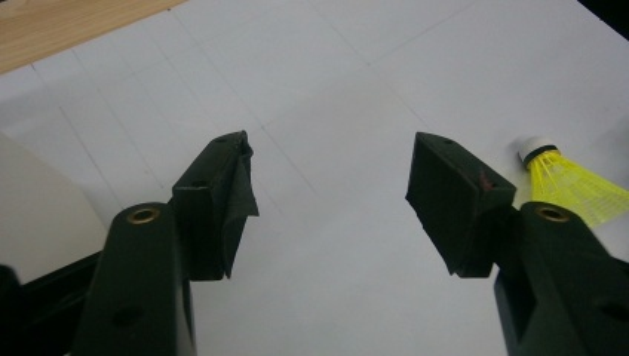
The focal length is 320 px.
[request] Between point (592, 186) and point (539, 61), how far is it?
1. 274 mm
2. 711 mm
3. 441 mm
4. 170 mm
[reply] 4. 170 mm
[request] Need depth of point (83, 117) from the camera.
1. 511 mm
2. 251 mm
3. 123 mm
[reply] 2. 251 mm
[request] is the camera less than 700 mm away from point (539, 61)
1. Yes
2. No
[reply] 1. Yes
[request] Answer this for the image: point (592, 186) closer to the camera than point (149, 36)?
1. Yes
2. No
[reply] 1. Yes
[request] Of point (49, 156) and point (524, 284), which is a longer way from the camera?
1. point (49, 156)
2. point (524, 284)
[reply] 1. point (49, 156)
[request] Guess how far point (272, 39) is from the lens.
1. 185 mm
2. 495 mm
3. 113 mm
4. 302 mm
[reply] 4. 302 mm
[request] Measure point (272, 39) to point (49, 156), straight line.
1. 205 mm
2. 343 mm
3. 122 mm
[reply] 1. 205 mm
